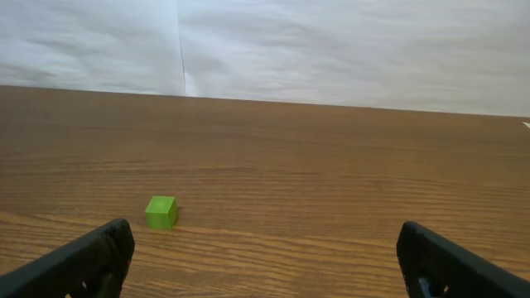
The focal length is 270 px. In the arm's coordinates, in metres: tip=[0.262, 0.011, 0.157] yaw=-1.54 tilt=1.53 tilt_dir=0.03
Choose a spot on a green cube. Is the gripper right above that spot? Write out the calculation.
Green cube: pixel (161, 210)
Going straight down, the gripper lands: below the picture
Offset right in the picture ≈ -0.113 m
Offset up in the picture ≈ 0.156 m
Picture right, in the arm's axes = (cos(yaw), sin(yaw)) = (cos(-1.54), sin(-1.54)) = (0.031, -1.000)
Picture up, in the arm's axes = (-sin(yaw), cos(yaw)) = (1.000, 0.031)
Move = offset right * picture right + offset up * picture up = -0.113 * (0.031, -1.000) + 0.156 * (1.000, 0.031) = (0.152, 0.118) m
Goal = tip + move = (0.262, 0.011) + (0.152, 0.118) = (0.414, 0.129) m
Distance to move = sqrt(0.152^2 + 0.118^2) = 0.192 m
Lined up (within 0.02 m)? 0.192 >= 0.02, so no
